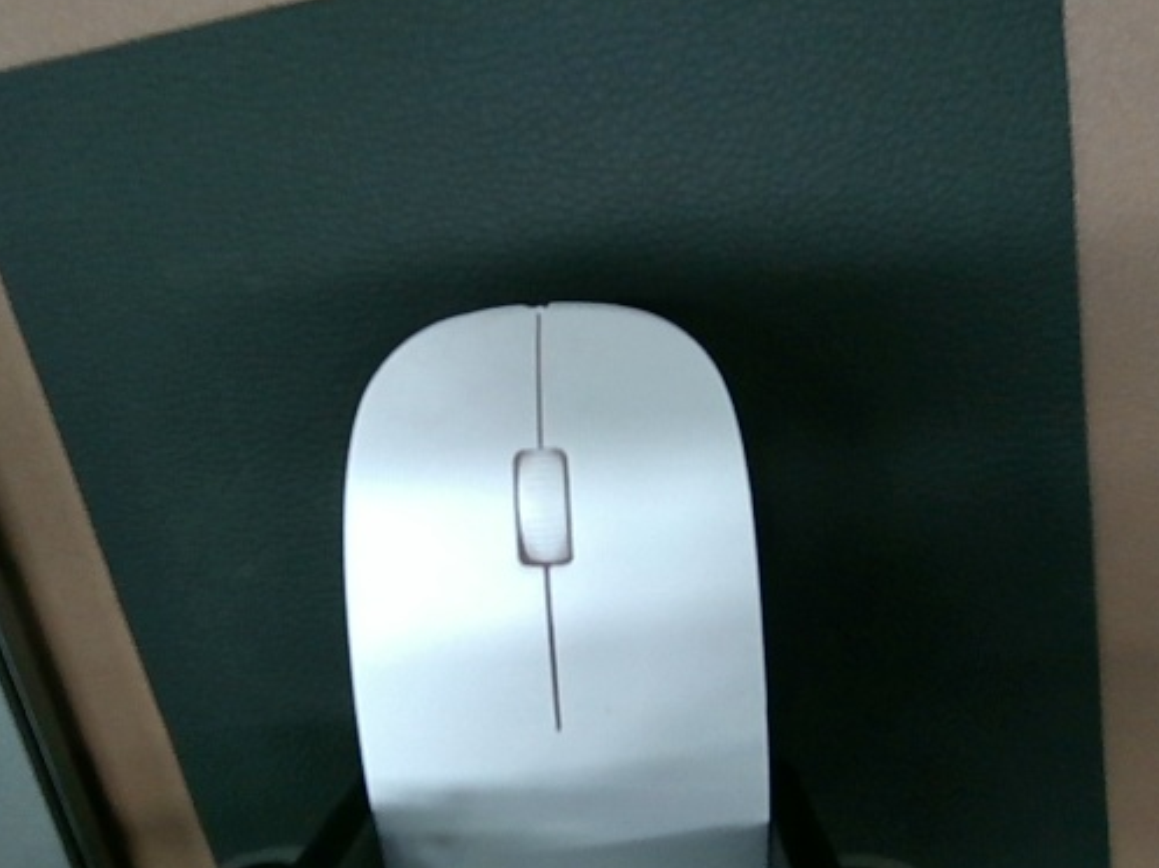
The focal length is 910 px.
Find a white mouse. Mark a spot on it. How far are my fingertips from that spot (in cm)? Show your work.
Where the fingertips would meet: at (582, 800), depth ≈ 16.4 cm
White mouse: at (560, 661), depth ≈ 12.4 cm
Ahead = object depth - fingertip depth = 12.4 - 16.4 = -4.0 cm
Right of the fingertips ≈ 0.0 cm
Down from the fingertips ≈ -3.4 cm
Straight-line distance = √(ahead² + right² + down²) = √((-4.0)² + 0.0² + (-3.4)²) = 5.2 cm
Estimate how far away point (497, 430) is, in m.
0.124
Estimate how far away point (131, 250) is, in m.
0.139
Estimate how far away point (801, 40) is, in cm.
12.4
